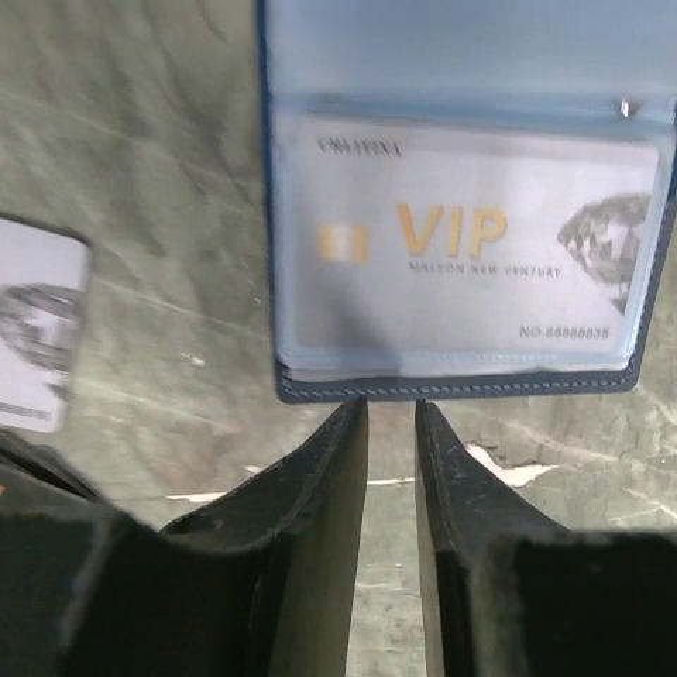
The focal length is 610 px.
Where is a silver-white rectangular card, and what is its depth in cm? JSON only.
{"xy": [464, 247], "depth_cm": 14.7}
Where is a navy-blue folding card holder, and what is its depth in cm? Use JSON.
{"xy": [586, 66], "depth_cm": 13.9}
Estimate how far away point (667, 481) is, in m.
0.202
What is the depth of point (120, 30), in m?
0.128
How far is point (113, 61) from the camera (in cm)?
13.0
